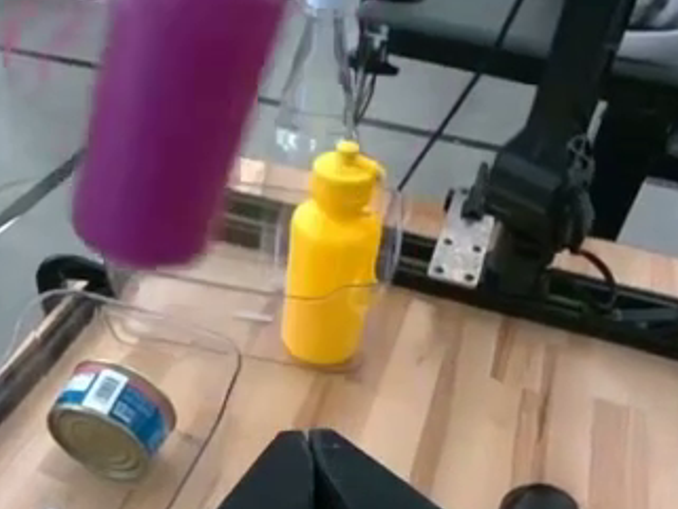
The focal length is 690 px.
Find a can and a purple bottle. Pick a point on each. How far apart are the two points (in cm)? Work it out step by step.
Can: at (110, 415), depth ≈ 45.5 cm
Purple bottle: at (195, 9), depth ≈ 25.5 cm
Offset across the image ≈ 18.8 cm
Depth offset = 45.5 - 25.5 = 20.0 cm
Distance = sqrt(offset across the image^2 + depth offset^2) = sqrt(18.8^2 + 20.0^2) = 27.4 cm
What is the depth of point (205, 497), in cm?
50.5
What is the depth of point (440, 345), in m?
0.64
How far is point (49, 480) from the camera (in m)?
0.51
